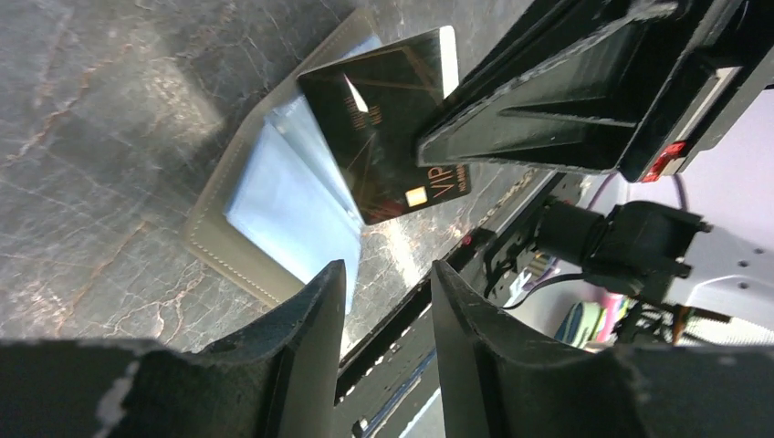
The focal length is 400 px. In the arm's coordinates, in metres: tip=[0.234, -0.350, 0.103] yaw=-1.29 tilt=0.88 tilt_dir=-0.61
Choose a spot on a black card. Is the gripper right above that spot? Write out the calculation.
Black card: at (374, 93)
Spot straight below the gripper: (297, 222)
Error right in the image ≈ 0.003 m
Error up in the image ≈ 0.062 m
Image right, in the arm's axes = (cos(yaw), sin(yaw)) = (cos(-1.29), sin(-1.29)) = (0.277, -0.961)
Image up, in the arm's axes = (-sin(yaw), cos(yaw)) = (0.961, 0.277)
Move = error right × image right + error up × image up = 0.003 × (0.277, -0.961) + 0.062 × (0.961, 0.277) = (0.060, 0.014) m
New position = tip + move = (0.234, -0.350) + (0.060, 0.014) = (0.294, -0.336) m
Length of the move = √(0.060² + 0.014²) = 0.062 m
Lined up (within 0.02 m)? 0.062 ≥ 0.02, so no
